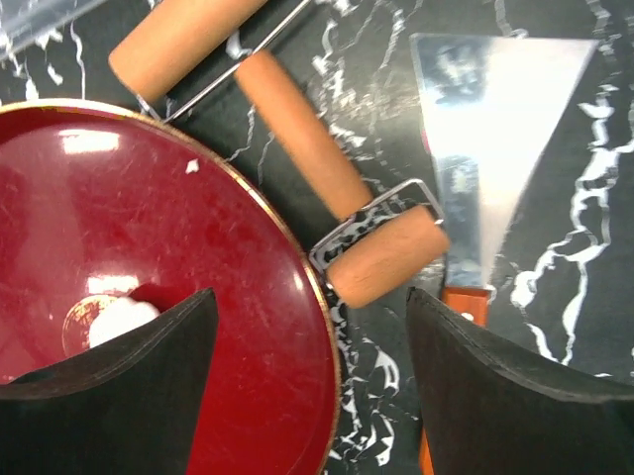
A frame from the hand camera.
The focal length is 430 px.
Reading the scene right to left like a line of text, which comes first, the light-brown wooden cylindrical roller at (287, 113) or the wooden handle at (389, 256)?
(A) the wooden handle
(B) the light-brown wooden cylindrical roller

(A)

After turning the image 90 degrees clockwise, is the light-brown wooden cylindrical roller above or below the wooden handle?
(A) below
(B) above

(B)

